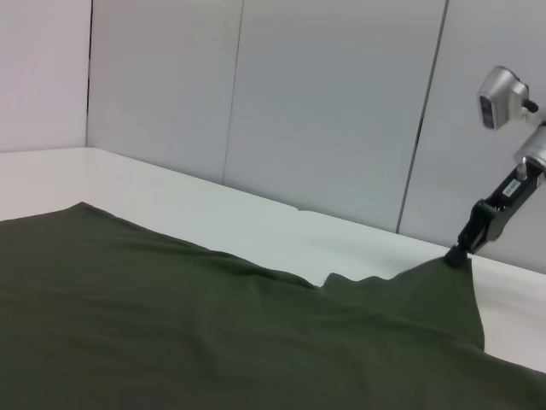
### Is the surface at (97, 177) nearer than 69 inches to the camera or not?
Yes.

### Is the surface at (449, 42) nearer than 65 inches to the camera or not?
Yes.

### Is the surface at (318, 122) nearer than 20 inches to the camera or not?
No.

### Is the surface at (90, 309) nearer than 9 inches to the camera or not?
No.

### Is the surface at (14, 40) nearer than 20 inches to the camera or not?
No.

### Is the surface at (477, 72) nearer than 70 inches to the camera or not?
Yes.

